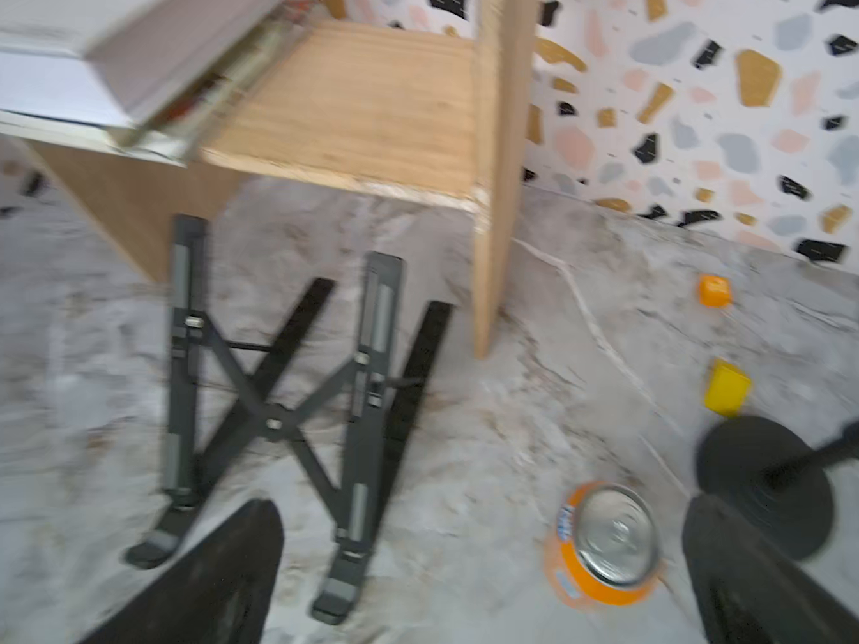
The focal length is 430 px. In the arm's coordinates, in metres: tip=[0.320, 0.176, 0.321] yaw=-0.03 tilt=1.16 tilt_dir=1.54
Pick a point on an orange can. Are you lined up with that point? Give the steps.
Orange can: pixel (607, 542)
Going straight down, the gripper lands at: (486, 620)
Offset right in the picture ≈ 0.074 m
Offset up in the picture ≈ 0.030 m
Picture right, in the arm's axes = (cos(yaw), sin(yaw)) = (cos(-0.03), sin(-0.03)) = (1.000, -0.030)
Picture up, in the arm's axes = (-sin(yaw), cos(yaw)) = (0.030, 1.000)
Move = offset right × picture right + offset up × picture up = 0.074 × (1.000, -0.030) + 0.030 × (0.030, 1.000) = (0.075, 0.028) m
Target = tip + move = (0.320, 0.176) + (0.075, 0.028) = (0.395, 0.204) m
Distance to move = √(0.075² + 0.028²) = 0.080 m
Lined up (within 0.02 m)? 0.080 ≥ 0.02, so no
